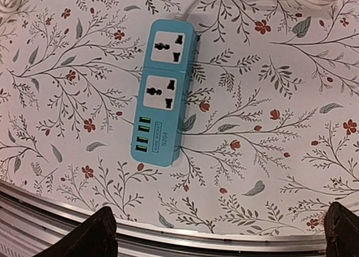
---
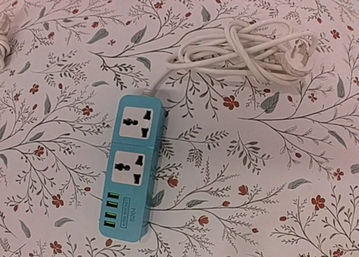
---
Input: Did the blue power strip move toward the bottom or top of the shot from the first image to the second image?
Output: Bottom.
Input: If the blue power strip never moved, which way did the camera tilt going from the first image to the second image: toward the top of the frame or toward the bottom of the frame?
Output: Toward the top of the frame.
